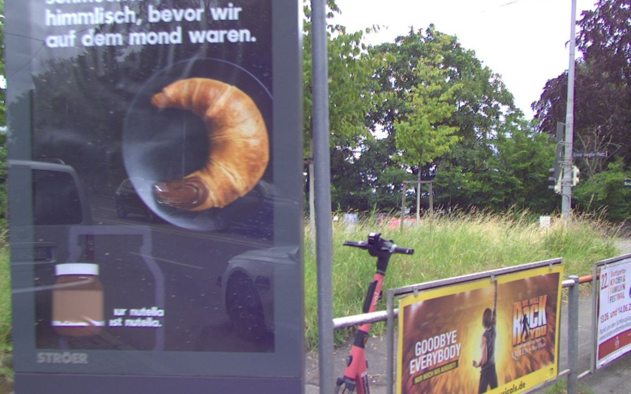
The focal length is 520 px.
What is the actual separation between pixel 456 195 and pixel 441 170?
7.26ft

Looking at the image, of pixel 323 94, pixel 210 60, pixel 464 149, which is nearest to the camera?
pixel 210 60

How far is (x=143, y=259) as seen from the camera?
2492mm

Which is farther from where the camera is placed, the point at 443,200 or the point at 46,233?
the point at 443,200

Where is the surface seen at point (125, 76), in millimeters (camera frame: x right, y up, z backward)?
(-883, 536, -2470)

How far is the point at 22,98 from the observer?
8.28ft

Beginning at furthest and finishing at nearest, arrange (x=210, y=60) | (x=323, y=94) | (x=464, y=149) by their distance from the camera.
(x=464, y=149) > (x=323, y=94) > (x=210, y=60)

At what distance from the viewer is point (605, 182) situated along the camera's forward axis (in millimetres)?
29968

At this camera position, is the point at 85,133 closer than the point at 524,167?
Yes

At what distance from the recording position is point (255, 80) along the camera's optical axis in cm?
243

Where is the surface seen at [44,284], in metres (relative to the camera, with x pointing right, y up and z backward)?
(-1.29, -0.40, -2.50)

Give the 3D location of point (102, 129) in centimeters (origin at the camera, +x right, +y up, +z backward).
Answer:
(-100, 30, -249)

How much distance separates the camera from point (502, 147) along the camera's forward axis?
3020 centimetres

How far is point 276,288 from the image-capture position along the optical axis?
5421mm

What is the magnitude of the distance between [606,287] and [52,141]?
170 inches

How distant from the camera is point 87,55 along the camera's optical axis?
2.46 metres

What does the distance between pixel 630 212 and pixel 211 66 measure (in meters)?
34.4

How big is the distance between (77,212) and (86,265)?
0.82 feet

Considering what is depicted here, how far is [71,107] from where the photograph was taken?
249 cm

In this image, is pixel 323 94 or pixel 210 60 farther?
pixel 323 94

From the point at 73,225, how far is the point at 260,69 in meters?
1.13

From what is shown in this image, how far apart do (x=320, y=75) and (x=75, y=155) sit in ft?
3.98

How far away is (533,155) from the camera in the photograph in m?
31.3
